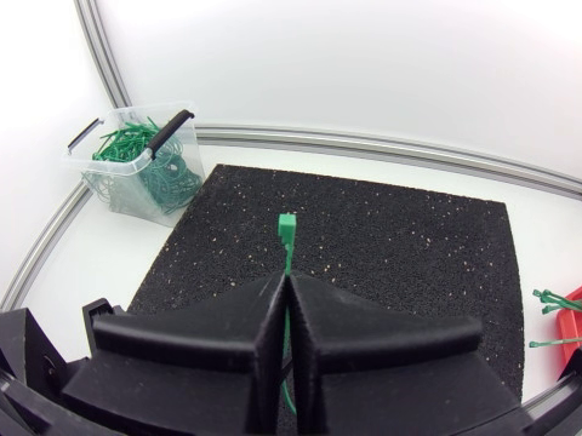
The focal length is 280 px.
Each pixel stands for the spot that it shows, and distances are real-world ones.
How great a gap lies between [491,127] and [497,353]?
43.1cm

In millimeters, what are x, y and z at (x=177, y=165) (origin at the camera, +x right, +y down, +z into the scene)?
(-203, -93, 459)

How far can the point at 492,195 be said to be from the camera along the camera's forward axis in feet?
1.478

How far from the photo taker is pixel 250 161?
58.5cm

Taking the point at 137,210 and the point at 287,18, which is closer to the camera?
the point at 287,18

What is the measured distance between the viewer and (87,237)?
0.497m

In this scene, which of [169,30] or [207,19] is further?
[169,30]

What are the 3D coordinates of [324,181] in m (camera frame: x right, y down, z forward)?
(0.062, -0.068, 0.505)

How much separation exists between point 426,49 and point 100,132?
27.57 inches

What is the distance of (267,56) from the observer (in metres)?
0.484

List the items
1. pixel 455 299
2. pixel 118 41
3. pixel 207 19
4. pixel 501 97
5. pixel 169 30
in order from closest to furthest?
1. pixel 455 299
2. pixel 501 97
3. pixel 207 19
4. pixel 169 30
5. pixel 118 41

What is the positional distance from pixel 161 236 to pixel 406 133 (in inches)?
21.01

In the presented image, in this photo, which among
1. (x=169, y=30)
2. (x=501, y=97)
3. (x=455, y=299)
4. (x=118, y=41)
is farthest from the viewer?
(x=118, y=41)

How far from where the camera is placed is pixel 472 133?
1.533 feet

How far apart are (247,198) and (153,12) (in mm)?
492

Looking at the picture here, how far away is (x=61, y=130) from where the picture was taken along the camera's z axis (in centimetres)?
48.8

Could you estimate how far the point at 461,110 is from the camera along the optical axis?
44.1cm

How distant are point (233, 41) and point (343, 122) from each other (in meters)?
0.293

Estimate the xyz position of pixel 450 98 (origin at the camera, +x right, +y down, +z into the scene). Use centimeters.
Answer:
(31.0, -22.7, 43.2)

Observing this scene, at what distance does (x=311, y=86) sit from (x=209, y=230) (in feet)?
1.133

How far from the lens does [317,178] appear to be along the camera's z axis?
51.2 cm

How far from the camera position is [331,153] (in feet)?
1.875

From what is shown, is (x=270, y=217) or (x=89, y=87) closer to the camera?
(x=270, y=217)
